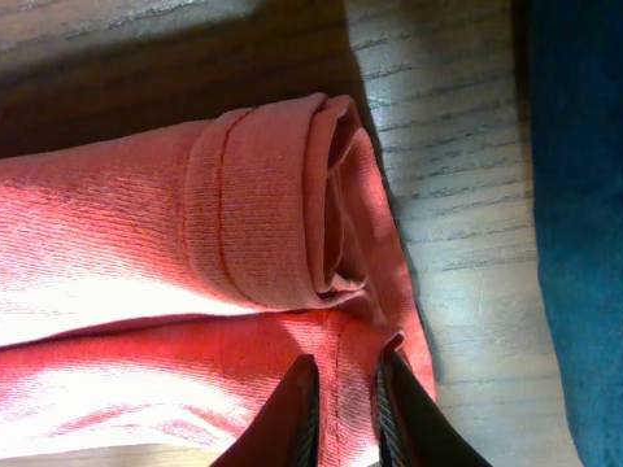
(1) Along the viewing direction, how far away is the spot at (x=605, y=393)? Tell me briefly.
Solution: The spot at (x=605, y=393) has a depth from the camera of 102 millimeters.
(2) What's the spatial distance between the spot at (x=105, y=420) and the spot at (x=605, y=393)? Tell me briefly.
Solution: The spot at (x=605, y=393) lies at a distance from the spot at (x=105, y=420) of about 145 millimeters.
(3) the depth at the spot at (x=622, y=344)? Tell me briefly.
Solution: The spot at (x=622, y=344) lies at roughly 88 millimeters from the camera.
